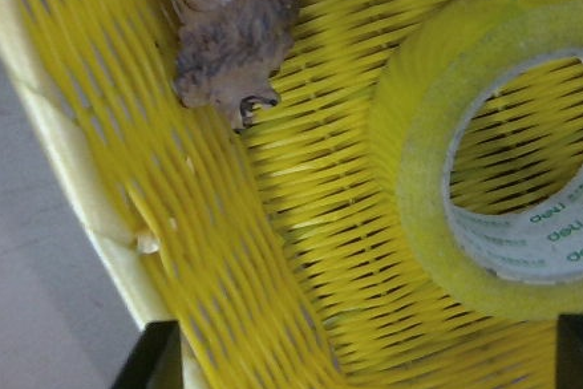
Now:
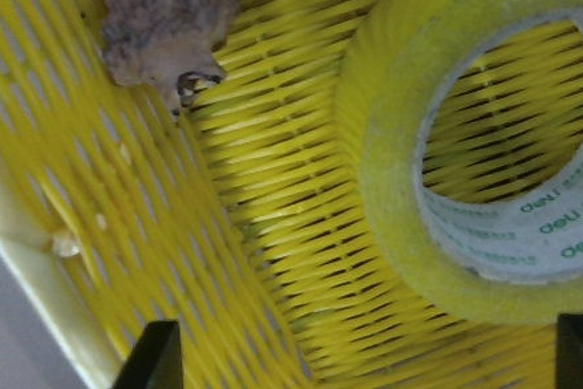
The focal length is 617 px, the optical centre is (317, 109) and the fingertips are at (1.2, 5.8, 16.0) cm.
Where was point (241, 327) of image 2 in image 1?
[282, 322]
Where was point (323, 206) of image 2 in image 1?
[355, 215]
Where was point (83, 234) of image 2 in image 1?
[160, 234]
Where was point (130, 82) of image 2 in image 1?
[196, 104]
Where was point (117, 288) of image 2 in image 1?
[185, 283]
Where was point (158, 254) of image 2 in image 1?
[216, 253]
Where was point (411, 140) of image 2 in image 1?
[441, 157]
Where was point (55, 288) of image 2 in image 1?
[137, 281]
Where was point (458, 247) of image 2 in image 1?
[479, 251]
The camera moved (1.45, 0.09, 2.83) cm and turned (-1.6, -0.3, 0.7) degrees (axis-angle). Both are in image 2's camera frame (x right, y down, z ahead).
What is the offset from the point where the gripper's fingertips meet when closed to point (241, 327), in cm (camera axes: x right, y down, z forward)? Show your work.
In image 1: (282, 322)
Lens distortion: small
Without the rotation = (282, 322) rotated by (1.6, 0.3, -0.7) degrees = (288, 303)
Parallax in x = 288 - 241 = 47 px
Pixels from centre = 288 - 317 = -29 px
Depth = (focal length * move right - pixels from centre * move ahead) / parallax = (617 * 1.45 - (-29) * 2.83) / 47 = (894.65 - (-82.07)) / 47 = 976.72 / 47 = 20.8 cm
Right of the camera = (x - centre x) * depth / focal length = (241 - 317) * 20.8 / 617 = -2.6 cm
Down from the camera = (y - centre y) * depth / focal length = (327 - 109) * 20.8 / 617 = 7.3 cm
Offset = (right, down, depth) - fingertips = (-2.6, 7.3, 20.8) - (1.2, 5.8, 16.0) = (-3.8, 1.5, 4.8) cm
Would closing now pinch that exact spot? no
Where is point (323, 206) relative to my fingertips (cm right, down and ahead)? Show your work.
In image 1: (355, 215)
Lens distortion: small
Without the rotation = (355, 215) rotated by (1.6, 0.3, -0.7) degrees = (359, 197)
Parallax in x = 359 - 323 = 36 px
Pixels from centre = 359 - 317 = 42 px
Depth = (focal length * move right - pixels from centre * move ahead) / parallax = (617 * 1.45 - 42 * 2.83) / 36 = (894.65 - 118.86) / 36 = 775.79 / 36 = 21.5 cm
Right of the camera = (x - centre x) * depth / focal length = (323 - 317) * 21.5 / 617 = 0.2 cm
Down from the camera = (y - centre y) * depth / focal length = (206 - 109) * 21.5 / 617 = 3.4 cm
Offset = (right, down, depth) - fingertips = (0.2, 3.4, 21.5) - (1.2, 5.8, 16.0) = (-1.0, -2.4, 5.5) cm
Would closing now pinch that exact spot? no
